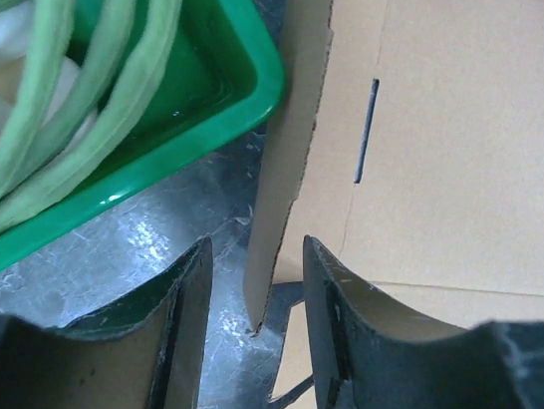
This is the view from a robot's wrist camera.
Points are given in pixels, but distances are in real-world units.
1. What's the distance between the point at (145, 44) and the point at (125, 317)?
Approx. 95 mm.
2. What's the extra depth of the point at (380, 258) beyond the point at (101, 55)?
Approx. 117 mm.
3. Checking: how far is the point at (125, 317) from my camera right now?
Approx. 76 mm.
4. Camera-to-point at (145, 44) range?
Approx. 130 mm.
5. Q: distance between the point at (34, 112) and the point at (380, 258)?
Approx. 200 mm.
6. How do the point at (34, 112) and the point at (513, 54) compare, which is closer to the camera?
The point at (34, 112).
